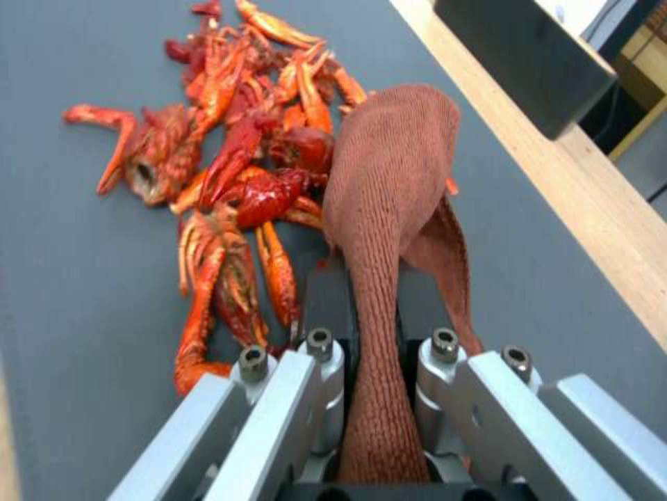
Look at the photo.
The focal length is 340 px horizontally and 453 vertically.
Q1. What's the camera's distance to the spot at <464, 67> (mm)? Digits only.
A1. 434

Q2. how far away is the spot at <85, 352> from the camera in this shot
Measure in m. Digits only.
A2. 0.119

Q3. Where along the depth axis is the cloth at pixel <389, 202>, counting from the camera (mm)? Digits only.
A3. 125

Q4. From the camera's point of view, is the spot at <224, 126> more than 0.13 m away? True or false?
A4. True

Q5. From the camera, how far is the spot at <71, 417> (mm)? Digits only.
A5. 109

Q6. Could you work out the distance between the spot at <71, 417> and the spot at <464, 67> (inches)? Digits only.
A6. 18.4

